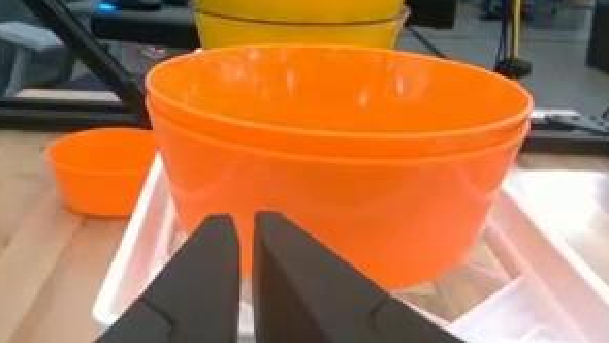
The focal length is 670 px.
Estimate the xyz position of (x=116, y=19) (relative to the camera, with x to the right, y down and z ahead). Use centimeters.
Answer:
(-35.1, -28.4, 120.0)

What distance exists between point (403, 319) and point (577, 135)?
0.798m

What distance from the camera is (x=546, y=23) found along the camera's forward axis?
6.028 m

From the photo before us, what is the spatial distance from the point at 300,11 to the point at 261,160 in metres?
0.162

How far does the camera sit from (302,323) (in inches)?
3.01

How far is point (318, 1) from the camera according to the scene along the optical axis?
31.3cm

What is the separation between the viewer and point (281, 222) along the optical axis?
102 mm

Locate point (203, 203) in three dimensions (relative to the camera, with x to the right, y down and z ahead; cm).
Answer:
(-2.8, 0.9, 18.4)

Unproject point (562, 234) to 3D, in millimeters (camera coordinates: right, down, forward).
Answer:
(207, 50, 600)

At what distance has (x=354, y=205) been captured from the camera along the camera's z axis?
17.2cm

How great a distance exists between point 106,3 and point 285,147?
1179 millimetres

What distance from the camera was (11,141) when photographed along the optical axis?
2.325ft

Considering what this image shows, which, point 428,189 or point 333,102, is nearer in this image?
point 428,189

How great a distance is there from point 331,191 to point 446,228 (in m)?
0.035

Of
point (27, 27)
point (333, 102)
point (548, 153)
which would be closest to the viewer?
point (333, 102)

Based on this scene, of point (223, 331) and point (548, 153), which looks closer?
point (223, 331)

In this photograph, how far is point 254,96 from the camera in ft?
0.873

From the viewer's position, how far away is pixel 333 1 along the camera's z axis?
31.4 cm

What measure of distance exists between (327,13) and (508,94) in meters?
0.118

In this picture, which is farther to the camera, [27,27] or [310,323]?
[27,27]

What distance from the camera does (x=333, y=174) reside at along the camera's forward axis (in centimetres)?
16.8

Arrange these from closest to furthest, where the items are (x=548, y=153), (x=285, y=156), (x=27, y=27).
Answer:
1. (x=285, y=156)
2. (x=548, y=153)
3. (x=27, y=27)

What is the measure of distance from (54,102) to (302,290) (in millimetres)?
794
